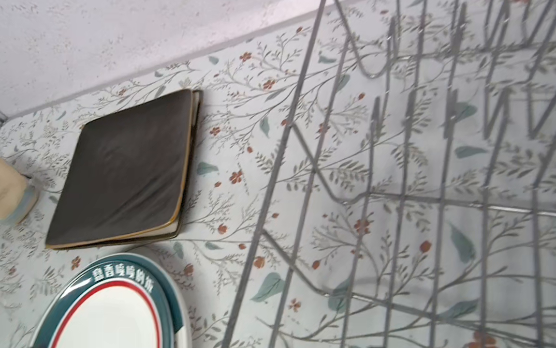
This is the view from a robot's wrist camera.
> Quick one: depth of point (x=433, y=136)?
Around 331 mm.
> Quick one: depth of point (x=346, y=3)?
Around 470 mm.
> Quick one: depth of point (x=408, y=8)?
Around 427 mm.
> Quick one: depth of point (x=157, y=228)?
Around 328 mm.
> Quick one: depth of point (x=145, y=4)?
Around 499 mm.
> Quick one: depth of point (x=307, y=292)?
Around 288 mm.
